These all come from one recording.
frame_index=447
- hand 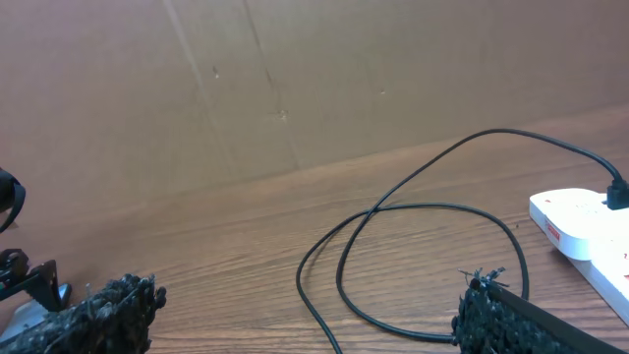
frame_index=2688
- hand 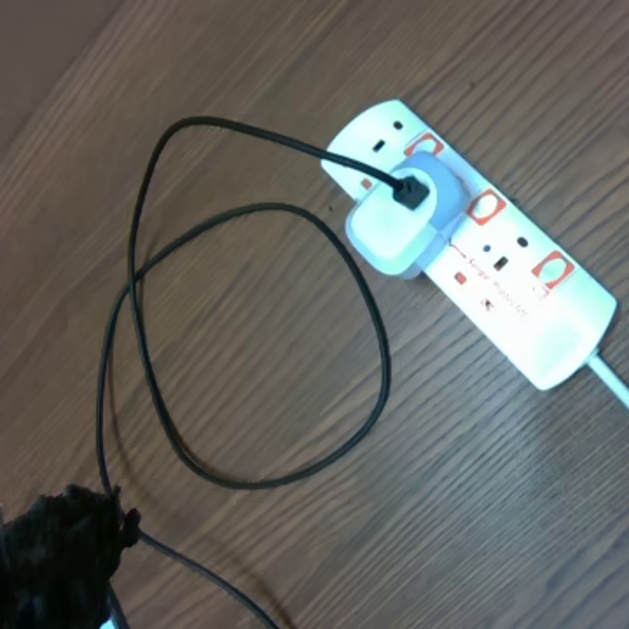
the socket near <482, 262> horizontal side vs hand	Right.
